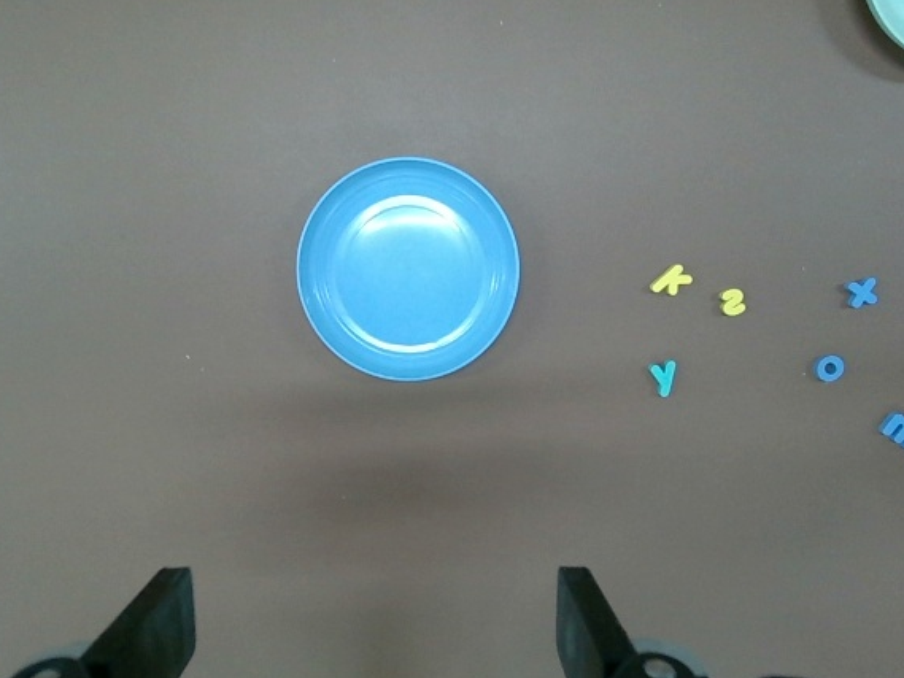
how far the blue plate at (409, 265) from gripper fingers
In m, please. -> The blue plate at (409, 265) is 0.422 m away.
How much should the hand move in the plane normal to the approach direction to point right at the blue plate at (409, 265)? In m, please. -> Move the gripper 0.003 m to the right and 0.102 m up.
